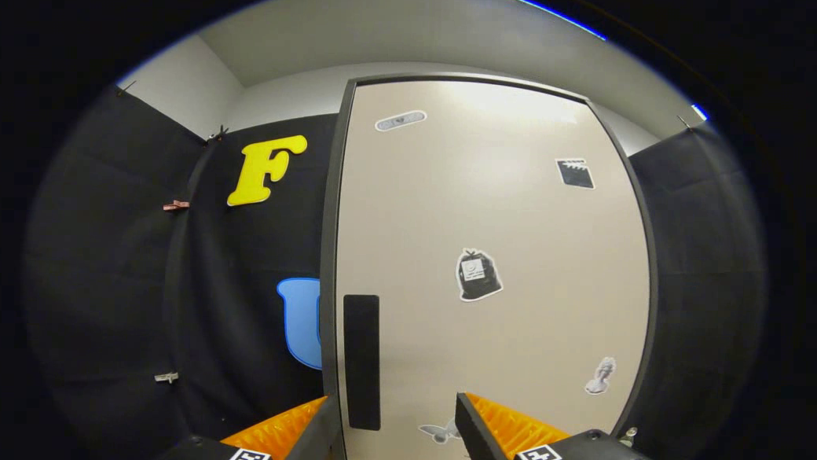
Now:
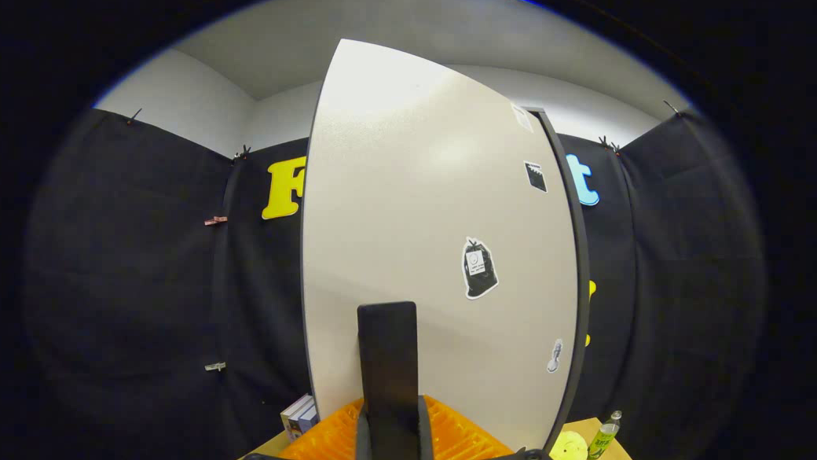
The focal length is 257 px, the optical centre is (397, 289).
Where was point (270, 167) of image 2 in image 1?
[245, 149]
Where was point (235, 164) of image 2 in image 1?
[208, 146]
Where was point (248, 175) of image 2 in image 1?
[219, 157]
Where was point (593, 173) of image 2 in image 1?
hidden
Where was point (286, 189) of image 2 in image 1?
[259, 172]
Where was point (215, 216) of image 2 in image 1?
[176, 201]
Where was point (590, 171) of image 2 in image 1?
hidden
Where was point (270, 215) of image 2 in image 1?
[237, 201]
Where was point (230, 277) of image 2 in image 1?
[186, 272]
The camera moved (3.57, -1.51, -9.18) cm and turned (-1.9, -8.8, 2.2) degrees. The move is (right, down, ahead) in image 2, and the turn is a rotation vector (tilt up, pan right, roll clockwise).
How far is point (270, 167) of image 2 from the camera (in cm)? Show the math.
Match in image 1: (245, 149)
Lens distortion: too large to triangulate
Depth ≈ 85.6 cm
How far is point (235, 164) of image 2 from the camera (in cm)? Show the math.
Match in image 1: (208, 146)
Lens distortion: too large to triangulate
Depth ≈ 87.3 cm
